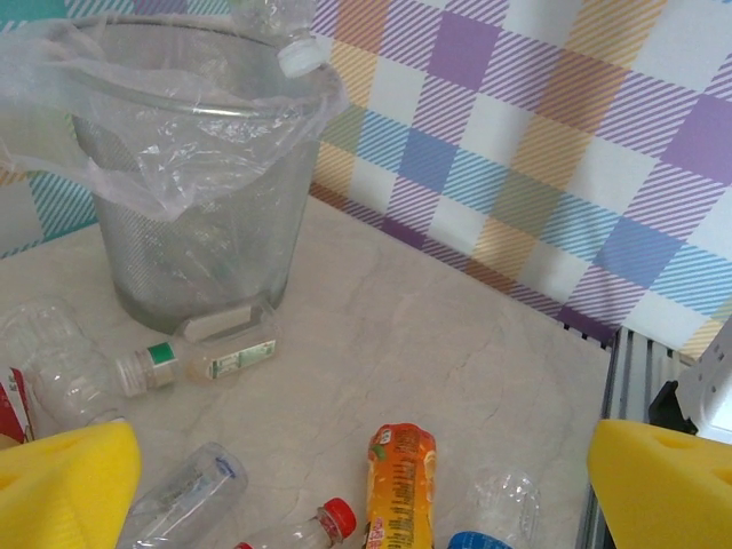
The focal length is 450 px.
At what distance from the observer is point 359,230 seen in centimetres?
76.6

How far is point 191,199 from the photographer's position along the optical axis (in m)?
0.361

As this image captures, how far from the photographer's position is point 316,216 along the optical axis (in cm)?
77.3

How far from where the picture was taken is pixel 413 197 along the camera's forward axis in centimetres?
80.2

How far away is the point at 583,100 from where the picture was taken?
60.3 centimetres

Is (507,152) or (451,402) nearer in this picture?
(451,402)

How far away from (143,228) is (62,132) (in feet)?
0.325

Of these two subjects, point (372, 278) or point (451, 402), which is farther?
point (372, 278)

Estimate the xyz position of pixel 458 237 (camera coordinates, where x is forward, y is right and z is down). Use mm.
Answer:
(793, 174, -68)

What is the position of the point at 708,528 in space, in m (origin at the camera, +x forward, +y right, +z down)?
(0.063, 0.050, 0.036)

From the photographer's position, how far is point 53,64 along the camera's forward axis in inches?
12.97

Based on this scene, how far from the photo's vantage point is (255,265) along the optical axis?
48.1 centimetres

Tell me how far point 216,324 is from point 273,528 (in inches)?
8.62

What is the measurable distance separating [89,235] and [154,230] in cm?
27.5

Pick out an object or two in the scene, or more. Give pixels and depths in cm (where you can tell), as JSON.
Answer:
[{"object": "table", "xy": [459, 344], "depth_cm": 59.9}, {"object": "orange bottle", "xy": [400, 475], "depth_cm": 37.3}, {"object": "green-capped bottle", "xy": [206, 356], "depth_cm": 45.4}, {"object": "white cap", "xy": [300, 52]}]

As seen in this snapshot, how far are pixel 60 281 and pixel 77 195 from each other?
0.141 metres

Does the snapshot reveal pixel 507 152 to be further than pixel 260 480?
Yes

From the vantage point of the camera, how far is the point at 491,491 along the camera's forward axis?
444 millimetres
